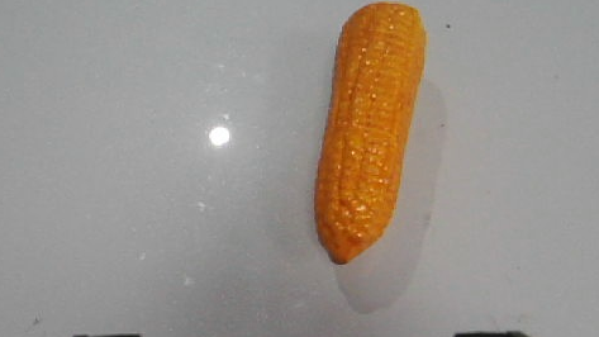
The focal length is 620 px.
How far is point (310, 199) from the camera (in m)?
0.319
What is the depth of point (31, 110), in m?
0.361
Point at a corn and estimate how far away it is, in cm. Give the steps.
Location: (381, 42)
Endpoints: (347, 262), (389, 3)
Span in pixels = √((389 − 347)² + (262 − 3)²) = 262 px
True span ≈ 13.0 cm
Distance from the camera = focal length × true span / span in pixels = 620 × 13.0 / 262 = 30.8 cm
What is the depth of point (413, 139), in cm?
32.5
